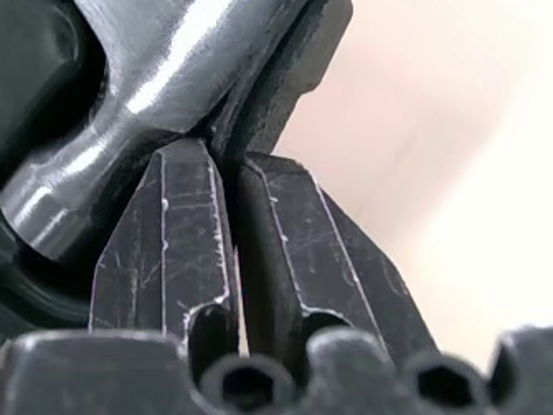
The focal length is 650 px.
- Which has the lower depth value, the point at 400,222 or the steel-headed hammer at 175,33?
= steel-headed hammer at 175,33
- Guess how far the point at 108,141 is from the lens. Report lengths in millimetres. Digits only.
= 108
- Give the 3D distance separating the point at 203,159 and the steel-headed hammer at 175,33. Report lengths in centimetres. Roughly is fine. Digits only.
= 2
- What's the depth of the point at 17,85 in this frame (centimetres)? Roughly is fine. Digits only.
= 12
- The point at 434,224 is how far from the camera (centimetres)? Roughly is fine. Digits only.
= 18
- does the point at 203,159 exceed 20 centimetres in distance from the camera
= no
